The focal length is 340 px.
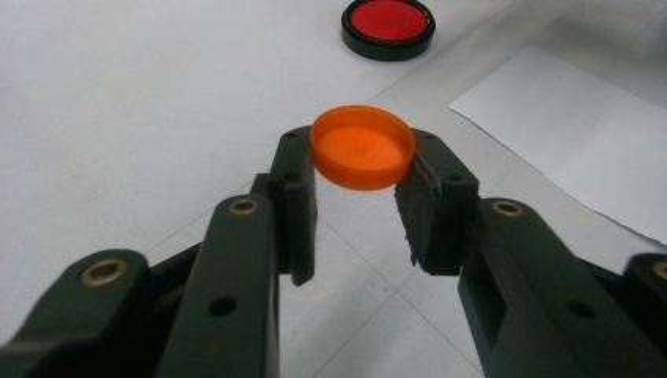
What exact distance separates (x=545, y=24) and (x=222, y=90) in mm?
256

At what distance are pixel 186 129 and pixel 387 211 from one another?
0.420 feet

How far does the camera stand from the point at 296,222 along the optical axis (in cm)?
8.5

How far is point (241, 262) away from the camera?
0.063 m

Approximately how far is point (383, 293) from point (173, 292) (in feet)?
0.330

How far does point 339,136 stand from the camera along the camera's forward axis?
0.379 feet

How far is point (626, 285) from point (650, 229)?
5.74 inches

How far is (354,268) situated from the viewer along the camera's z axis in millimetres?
158

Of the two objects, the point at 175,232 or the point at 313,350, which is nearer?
the point at 313,350

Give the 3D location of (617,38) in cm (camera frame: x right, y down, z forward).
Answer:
(21.9, -11.6, 26.2)

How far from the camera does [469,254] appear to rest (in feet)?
0.274

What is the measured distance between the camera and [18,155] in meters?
0.190

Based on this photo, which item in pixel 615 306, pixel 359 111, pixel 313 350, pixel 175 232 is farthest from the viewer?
pixel 175 232

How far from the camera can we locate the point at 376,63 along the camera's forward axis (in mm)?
241

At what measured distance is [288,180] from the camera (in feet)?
0.278

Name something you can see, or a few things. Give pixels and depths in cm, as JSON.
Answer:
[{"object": "cap", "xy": [362, 147], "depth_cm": 11.1}]

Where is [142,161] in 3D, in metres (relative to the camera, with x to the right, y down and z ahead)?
(-0.107, -0.016, 0.190)

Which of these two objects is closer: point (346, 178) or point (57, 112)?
point (346, 178)
